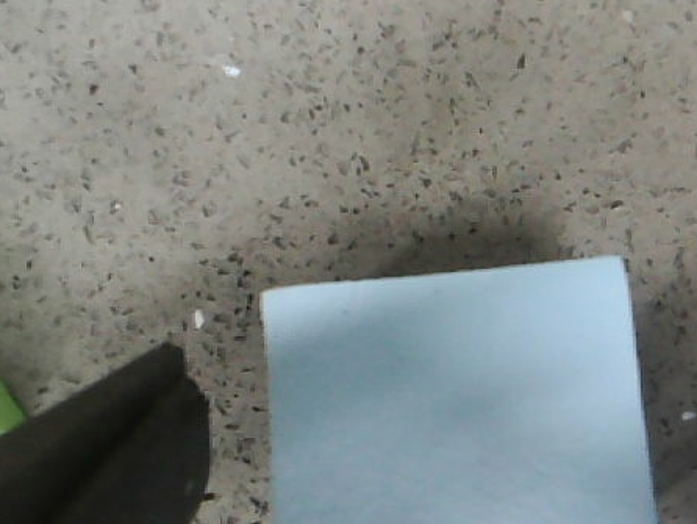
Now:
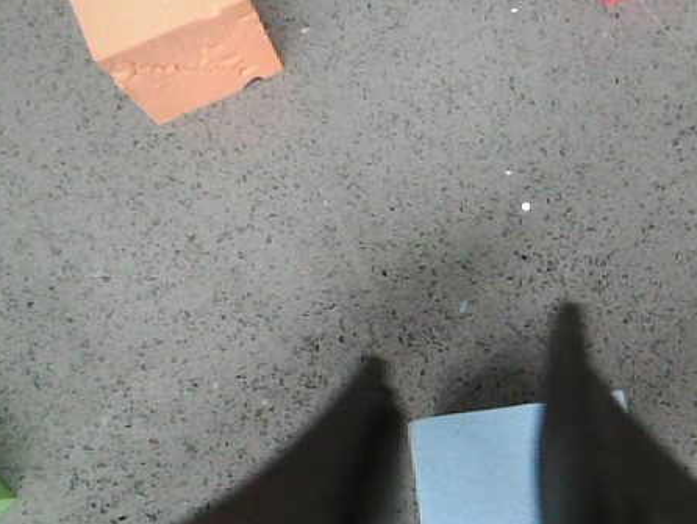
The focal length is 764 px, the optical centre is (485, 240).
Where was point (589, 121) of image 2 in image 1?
out of view
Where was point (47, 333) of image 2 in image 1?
[120, 146]
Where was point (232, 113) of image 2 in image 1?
out of view
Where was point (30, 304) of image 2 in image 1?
[93, 88]
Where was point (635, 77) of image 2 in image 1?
out of view
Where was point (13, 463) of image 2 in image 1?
[34, 361]
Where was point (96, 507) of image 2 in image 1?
hidden
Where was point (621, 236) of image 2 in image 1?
out of view
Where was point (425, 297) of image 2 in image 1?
out of view
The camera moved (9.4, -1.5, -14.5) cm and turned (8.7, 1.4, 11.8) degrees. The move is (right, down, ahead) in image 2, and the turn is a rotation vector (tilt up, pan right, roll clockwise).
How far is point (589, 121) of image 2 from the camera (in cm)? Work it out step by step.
Match in image 1: out of view, so can't triangulate
Depth by eye ≈ 35.2 cm
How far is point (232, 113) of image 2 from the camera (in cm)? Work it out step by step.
Match in image 1: out of view, so can't triangulate
Depth by eye ≈ 35.3 cm
